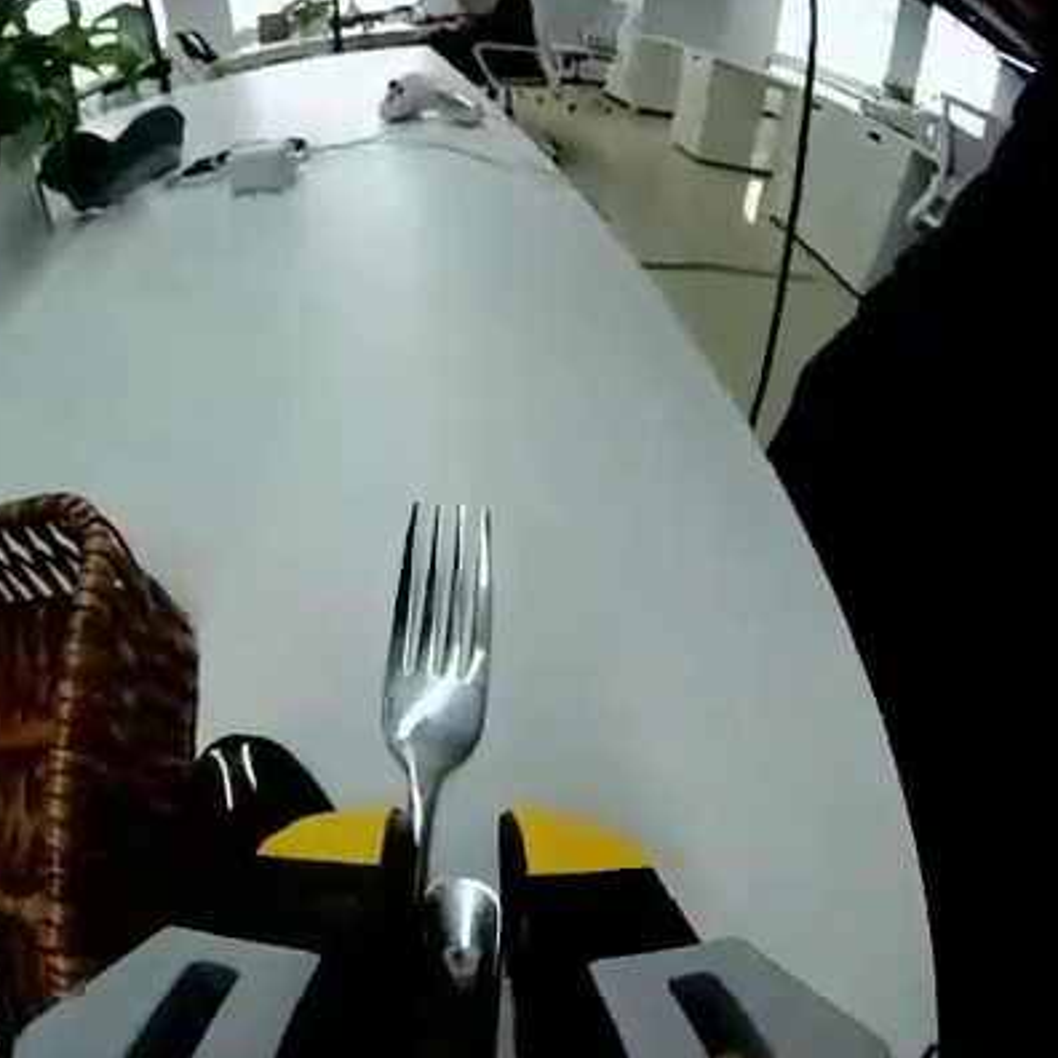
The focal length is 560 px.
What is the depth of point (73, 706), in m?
0.086
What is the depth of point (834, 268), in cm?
167.3
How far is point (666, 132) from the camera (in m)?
2.833
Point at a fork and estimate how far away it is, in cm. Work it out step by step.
Pixel: (442, 615)
Endpoints: (386, 696), (484, 704)
Size in pixels = √((484 − 386)² + (704 − 696)²) = 98 px
True size ≈ 2.5 cm
Distance from the camera = focal length × true size / size in pixels = 560 × 2.5 / 98 = 14.3 cm
